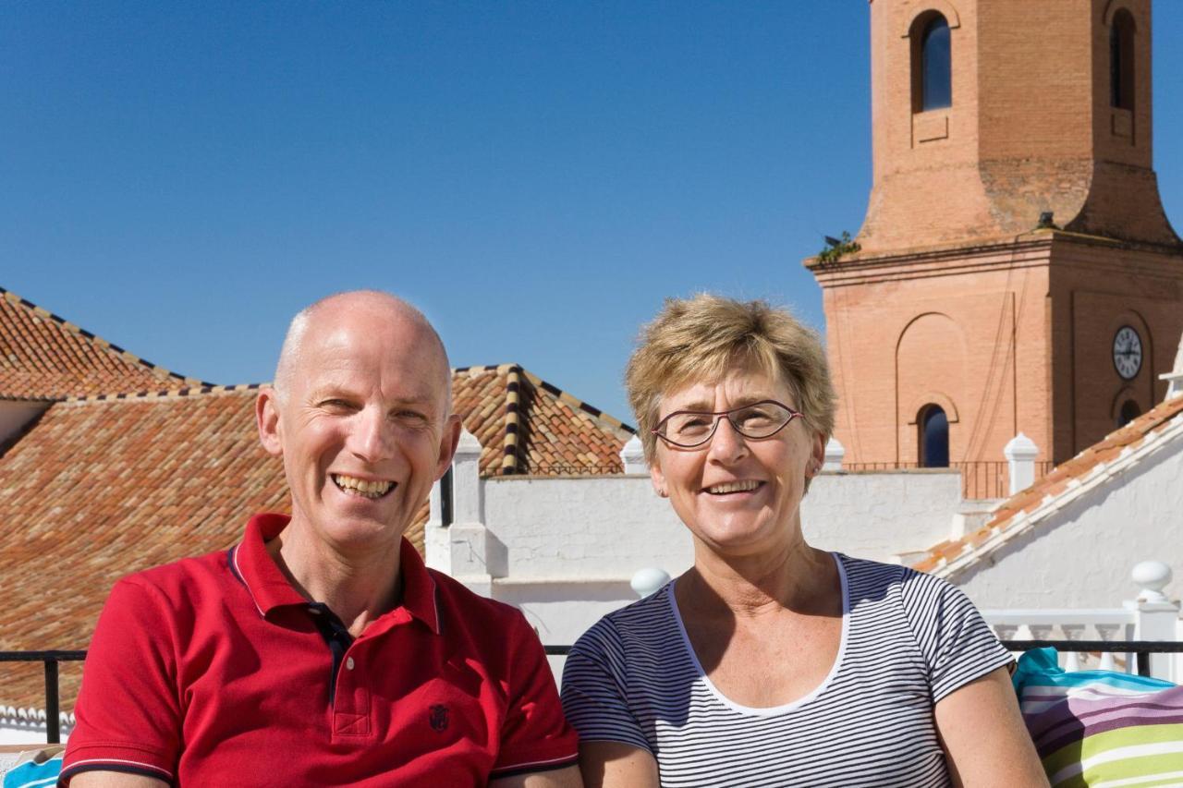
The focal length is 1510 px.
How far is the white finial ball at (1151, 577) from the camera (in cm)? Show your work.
Edge pixels: (1130, 577), (1172, 577)
True span ≈ 19.2 cm
Span in the image = 1172 - 1130 = 42 px
Depth = focal length * true span / span in the image = 1510 * 19.2 / 42 = 690.3 cm
